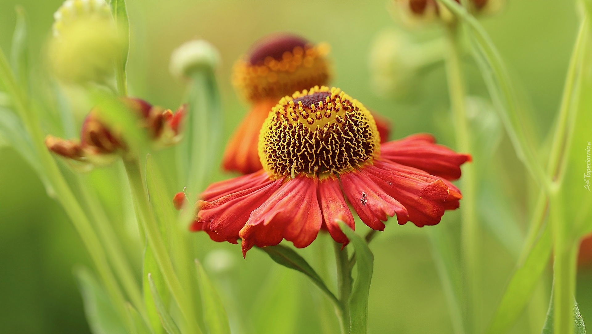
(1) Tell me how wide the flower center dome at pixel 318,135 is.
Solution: Approximately 2.0 cm.
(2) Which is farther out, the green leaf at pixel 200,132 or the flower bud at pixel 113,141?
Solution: The green leaf, it's more distant.
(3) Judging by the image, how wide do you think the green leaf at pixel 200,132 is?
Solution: Best guess: 0.7 cm.
